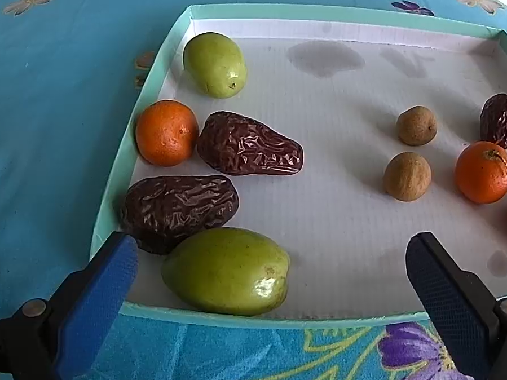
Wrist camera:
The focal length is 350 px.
**In the real world, how wide is the orange tangerine? (in centimeters) Format: JSON**
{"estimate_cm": 3.5}

**The orange tangerine is how far from the camera? (in centimeters) Format: JSON**
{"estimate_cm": 17.6}

**Guess how far the smaller date is from the lens. (in centimeters) Format: JSON**
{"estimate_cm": 18.8}

